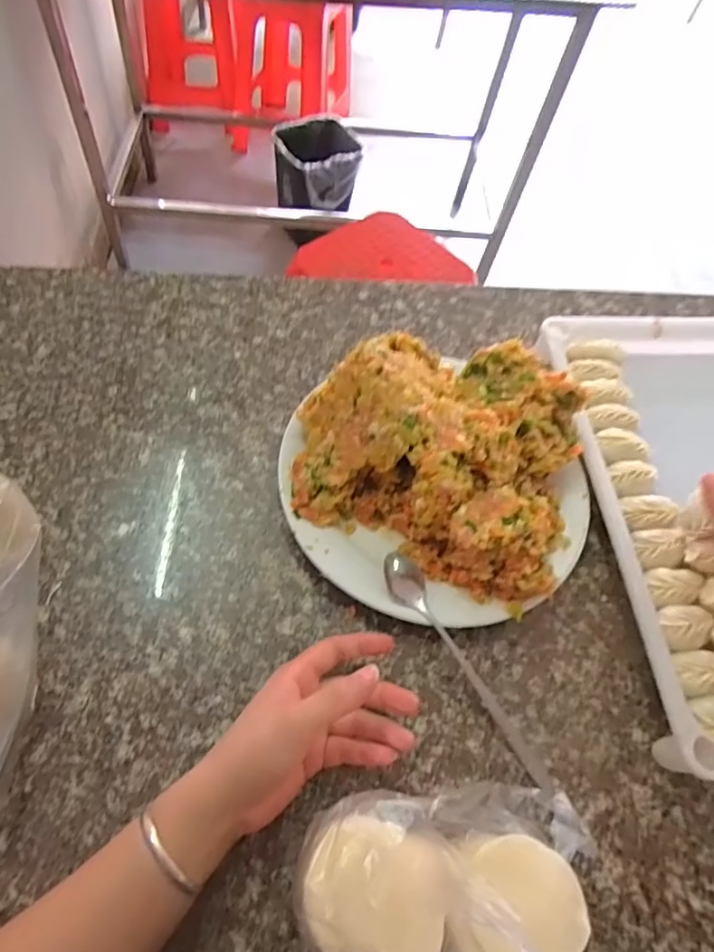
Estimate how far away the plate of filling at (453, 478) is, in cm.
41.9
